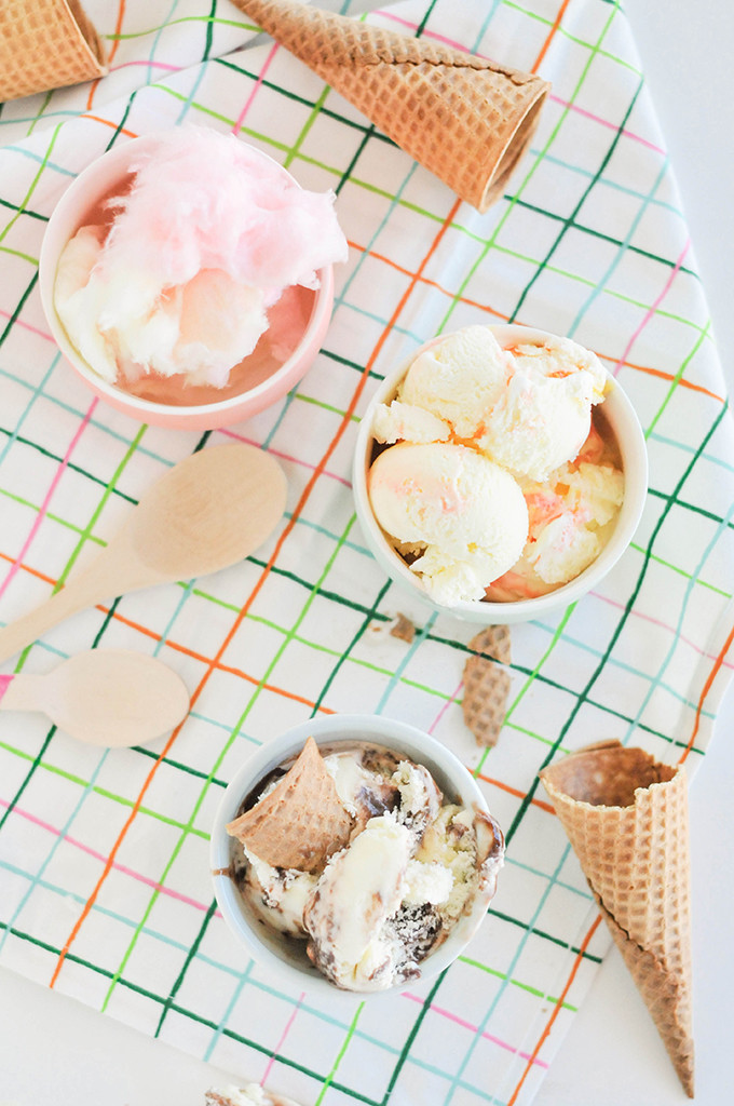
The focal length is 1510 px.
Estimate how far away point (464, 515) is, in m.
0.48
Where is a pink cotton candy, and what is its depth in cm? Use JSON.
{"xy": [191, 260], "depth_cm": 49.3}
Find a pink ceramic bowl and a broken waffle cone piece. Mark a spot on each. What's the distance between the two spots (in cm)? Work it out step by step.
Pink ceramic bowl: at (121, 400), depth ≈ 51.0 cm
Broken waffle cone piece: at (637, 874), depth ≈ 51.6 cm
Offset in the image plane ≈ 23.9 cm
Depth offset = 51.6 − 51.0 = 0.6 cm
Distance = √(offset in the image plane² + depth offset²) = √(23.9² + 0.6²) = 23.9 cm
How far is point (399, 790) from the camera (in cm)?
48.4
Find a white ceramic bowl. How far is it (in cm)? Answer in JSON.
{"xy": [520, 606], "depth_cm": 50.1}
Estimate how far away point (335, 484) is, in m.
0.55
